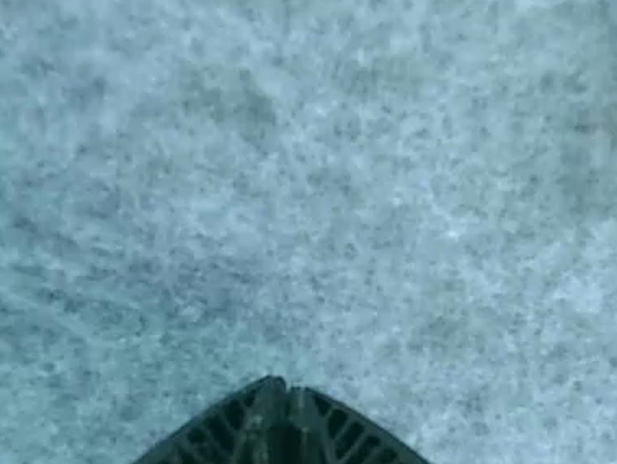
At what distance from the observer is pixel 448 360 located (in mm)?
139

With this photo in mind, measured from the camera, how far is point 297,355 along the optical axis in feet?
0.454

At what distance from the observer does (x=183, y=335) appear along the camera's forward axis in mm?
138

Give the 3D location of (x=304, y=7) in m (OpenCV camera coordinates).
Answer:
(-0.001, -0.042, 0.140)

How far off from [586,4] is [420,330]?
2.68 inches

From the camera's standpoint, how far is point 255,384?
0.419 ft

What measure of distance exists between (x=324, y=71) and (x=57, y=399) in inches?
3.10

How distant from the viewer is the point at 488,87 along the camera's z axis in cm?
14.1

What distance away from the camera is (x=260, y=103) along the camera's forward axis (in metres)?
0.141

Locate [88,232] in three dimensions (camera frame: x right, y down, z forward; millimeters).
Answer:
(-41, 0, 139)

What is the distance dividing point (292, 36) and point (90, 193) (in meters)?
0.048

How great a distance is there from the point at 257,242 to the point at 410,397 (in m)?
0.042

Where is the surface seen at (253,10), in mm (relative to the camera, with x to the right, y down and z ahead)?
(-10, -41, 140)

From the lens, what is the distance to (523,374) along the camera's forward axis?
0.454 ft

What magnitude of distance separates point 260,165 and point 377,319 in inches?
1.44

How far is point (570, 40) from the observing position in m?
0.137

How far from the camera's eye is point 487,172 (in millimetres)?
141
